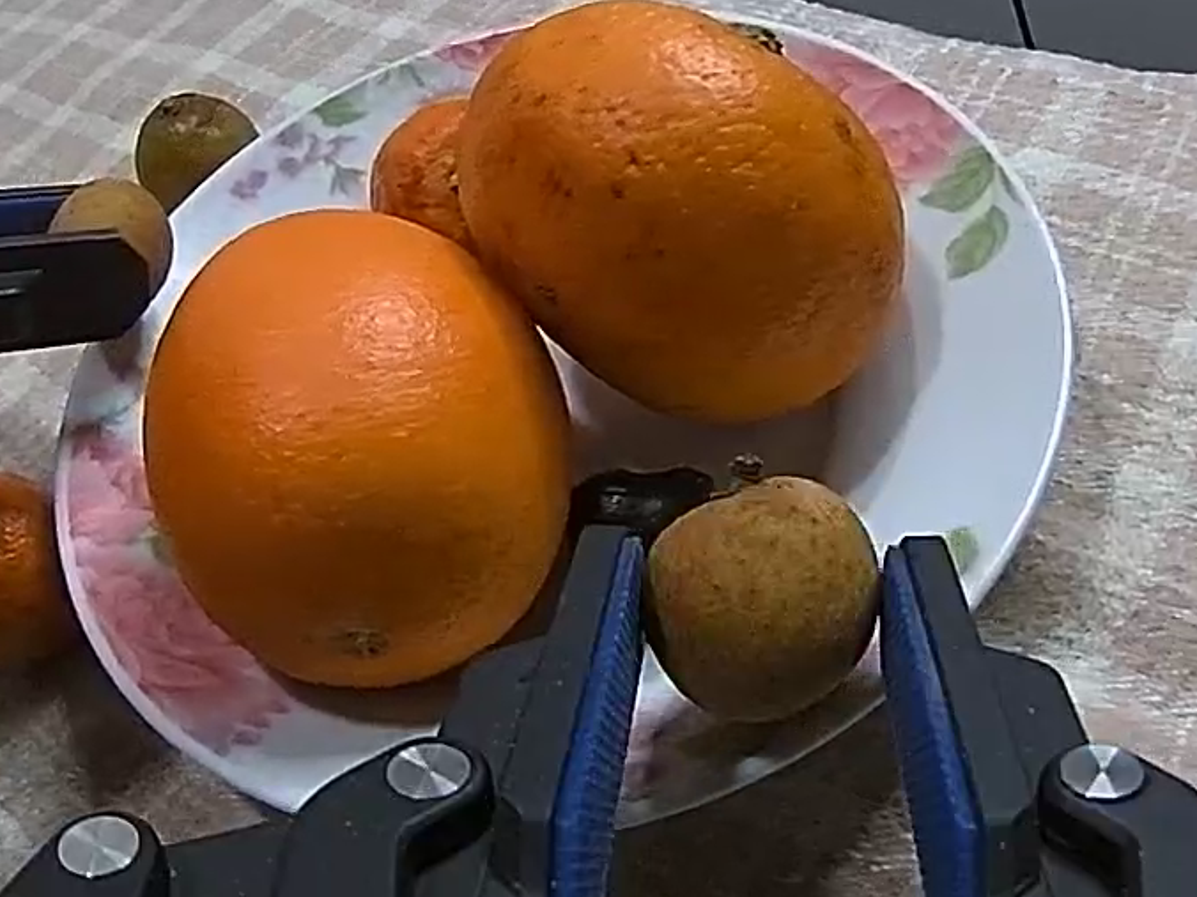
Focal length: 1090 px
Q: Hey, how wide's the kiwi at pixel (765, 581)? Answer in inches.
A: 1.0 inches
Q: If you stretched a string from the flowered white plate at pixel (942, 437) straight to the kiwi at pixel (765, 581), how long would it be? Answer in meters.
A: 0.059 meters
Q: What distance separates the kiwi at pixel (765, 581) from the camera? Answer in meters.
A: 0.112 meters
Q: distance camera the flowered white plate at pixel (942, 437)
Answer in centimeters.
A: 16.4 centimeters
